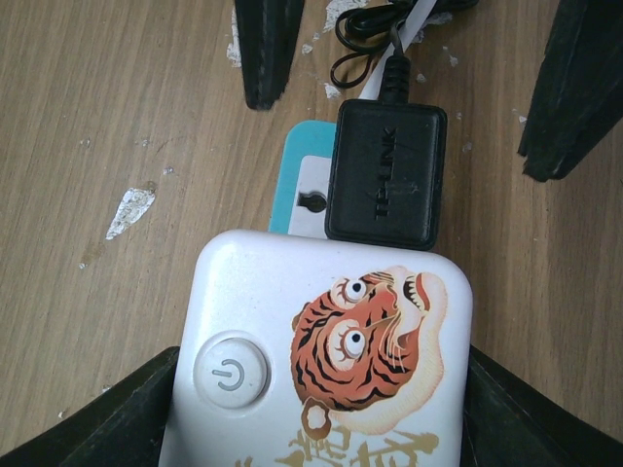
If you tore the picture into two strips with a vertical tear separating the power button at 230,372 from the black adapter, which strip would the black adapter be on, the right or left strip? Right.
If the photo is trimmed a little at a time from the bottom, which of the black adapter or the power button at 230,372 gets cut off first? The power button.
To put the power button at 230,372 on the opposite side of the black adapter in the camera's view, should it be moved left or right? Right.
